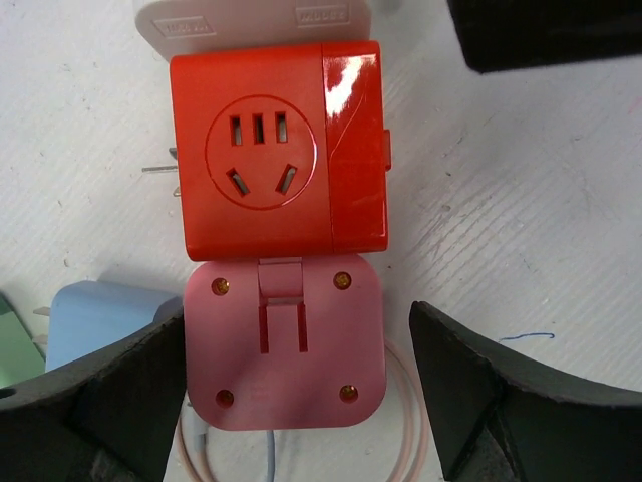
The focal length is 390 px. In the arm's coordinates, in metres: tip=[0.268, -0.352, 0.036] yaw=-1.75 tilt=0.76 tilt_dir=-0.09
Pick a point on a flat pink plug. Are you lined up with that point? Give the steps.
Flat pink plug: pixel (286, 346)
Where the gripper would land if it went straight down: (305, 308)
Offset right in the picture ≈ -0.003 m
Offset up in the picture ≈ -0.007 m
Picture right, in the arm's axes = (cos(yaw), sin(yaw)) = (cos(-1.75), sin(-1.75)) = (-0.178, -0.984)
Picture up, in the arm's axes = (-sin(yaw), cos(yaw)) = (0.984, -0.178)
Move = offset right × picture right + offset up × picture up = -0.003 × (-0.178, -0.984) + (-0.007) × (0.984, -0.178) = (-0.006, 0.004) m
Target = tip + move = (0.268, -0.352) + (-0.006, 0.004) = (0.262, -0.348) m
Length of the move = √((-0.006)² + 0.004²) = 0.007 m
Lined up (within 0.02 m)? 0.007 < 0.02, so yes
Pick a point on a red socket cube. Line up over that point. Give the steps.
Red socket cube: pixel (276, 151)
Where the gripper would land if it went straight down: (305, 308)
Offset right in the picture ≈ -0.003 m
Offset up in the picture ≈ 0.053 m
Picture right, in the arm's axes = (cos(yaw), sin(yaw)) = (cos(-1.75), sin(-1.75)) = (-0.178, -0.984)
Picture up, in the arm's axes = (-sin(yaw), cos(yaw)) = (0.984, -0.178)
Move = offset right × picture right + offset up × picture up = -0.003 × (-0.178, -0.984) + 0.053 × (0.984, -0.178) = (0.053, -0.006) m
Target = tip + move = (0.268, -0.352) + (0.053, -0.006) = (0.321, -0.358) m
Length of the move = √(0.053² + (-0.006)²) = 0.053 m
Lined up before moving (within 0.02 m)? 0.053 ≥ 0.02, so no
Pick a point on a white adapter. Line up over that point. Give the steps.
White adapter: pixel (256, 20)
Where the gripper would land if it went straight down: (305, 308)
Offset right in the picture ≈ -0.007 m
Offset up in the picture ≈ 0.086 m
Picture right, in the arm's axes = (cos(yaw), sin(yaw)) = (cos(-1.75), sin(-1.75)) = (-0.178, -0.984)
Picture up, in the arm's axes = (-sin(yaw), cos(yaw)) = (0.984, -0.178)
Move = offset right × picture right + offset up × picture up = -0.007 × (-0.178, -0.984) + 0.086 × (0.984, -0.178) = (0.086, -0.008) m
Target = tip + move = (0.268, -0.352) + (0.086, -0.008) = (0.354, -0.360) m
Length of the move = √(0.086² + (-0.008)²) = 0.086 m
Lined up before moving (within 0.02 m)? 0.086 ≥ 0.02, so no
